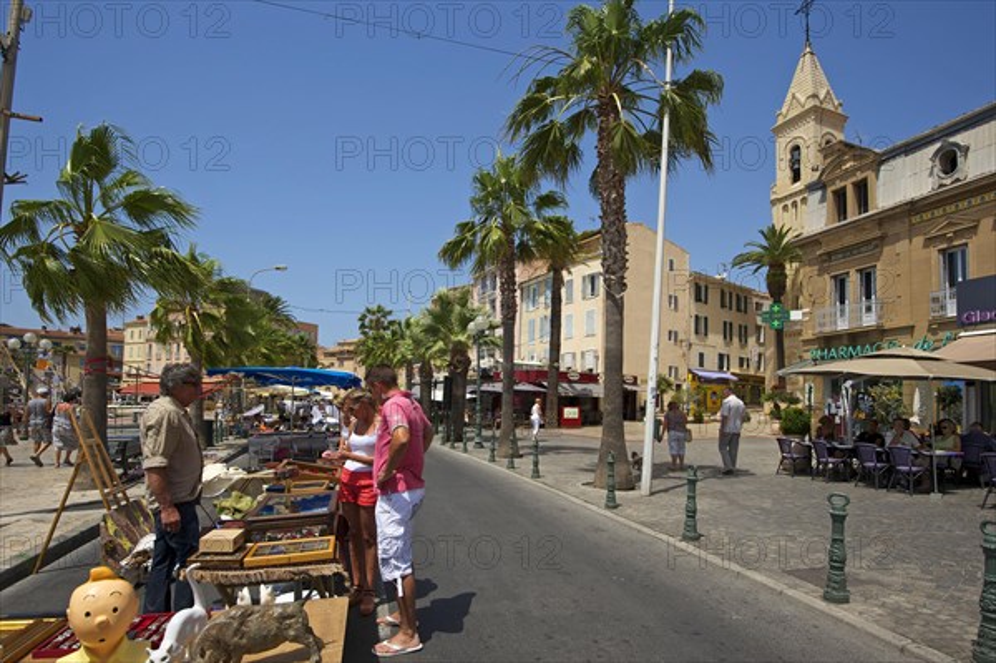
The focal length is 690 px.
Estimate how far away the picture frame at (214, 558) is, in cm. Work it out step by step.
Edge pixels: (187, 560), (246, 553)
True span: about 37.8 cm
Span in the image = sqrt((246 - 187)^2 + (560 - 553)^2) = 59 px
Distance from the camera = focal length * true span / span in the image = 690 * 37.8 / 59 = 442.1 cm
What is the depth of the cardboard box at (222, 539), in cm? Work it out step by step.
Edge pixels: (199, 542), (245, 541)
True span: about 29.5 cm
Span in the image = sqrt((245 - 199)^2 + (542 - 541)^2) = 46 px
Distance from the camera = focal length * true span / span in the image = 690 * 29.5 / 46 = 442.5 cm
